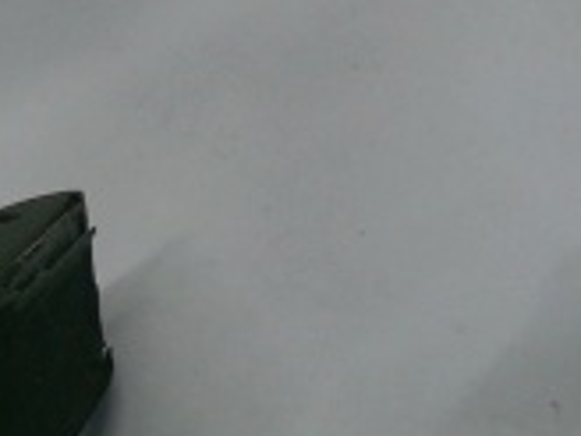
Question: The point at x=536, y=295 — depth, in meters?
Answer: That's 0.104 meters.

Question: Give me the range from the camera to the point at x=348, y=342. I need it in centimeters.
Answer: The point at x=348, y=342 sits about 10.3 centimeters away.

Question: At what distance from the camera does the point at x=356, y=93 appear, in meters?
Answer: I'd estimate 0.122 meters.

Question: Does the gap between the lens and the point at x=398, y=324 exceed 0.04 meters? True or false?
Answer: true

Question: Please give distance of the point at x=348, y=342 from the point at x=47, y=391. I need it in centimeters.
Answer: They're about 4.0 centimeters apart.

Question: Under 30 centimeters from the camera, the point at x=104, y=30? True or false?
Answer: true

